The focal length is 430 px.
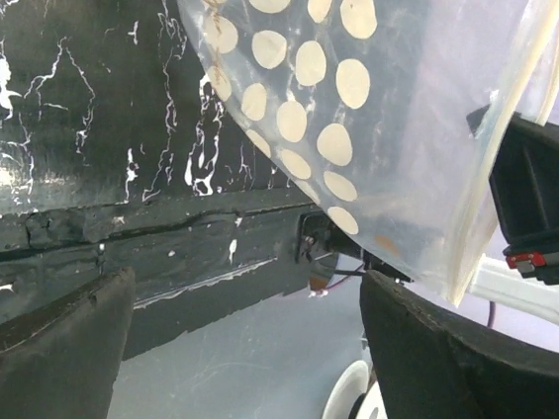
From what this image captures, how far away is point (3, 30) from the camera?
24.4cm

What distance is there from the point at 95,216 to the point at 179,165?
0.296 ft

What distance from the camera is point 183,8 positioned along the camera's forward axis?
342mm

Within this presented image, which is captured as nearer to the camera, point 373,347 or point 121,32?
point 373,347

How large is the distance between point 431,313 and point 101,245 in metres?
0.30

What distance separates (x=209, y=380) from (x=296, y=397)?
27.5 cm

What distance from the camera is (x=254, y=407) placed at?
0.61 metres

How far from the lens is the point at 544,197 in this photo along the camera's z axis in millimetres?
238

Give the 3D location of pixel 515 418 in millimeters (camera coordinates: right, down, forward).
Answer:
(34, 31, 63)

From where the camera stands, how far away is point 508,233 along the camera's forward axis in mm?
254

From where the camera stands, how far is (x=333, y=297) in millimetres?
738

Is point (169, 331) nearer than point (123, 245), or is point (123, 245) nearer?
point (123, 245)

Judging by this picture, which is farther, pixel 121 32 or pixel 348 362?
pixel 348 362

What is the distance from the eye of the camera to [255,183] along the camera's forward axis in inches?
18.96

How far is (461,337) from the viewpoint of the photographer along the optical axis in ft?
0.28

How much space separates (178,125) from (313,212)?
0.28 metres

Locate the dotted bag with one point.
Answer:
(354,110)

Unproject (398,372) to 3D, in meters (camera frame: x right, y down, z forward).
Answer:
(0.031, 0.042, 0.111)
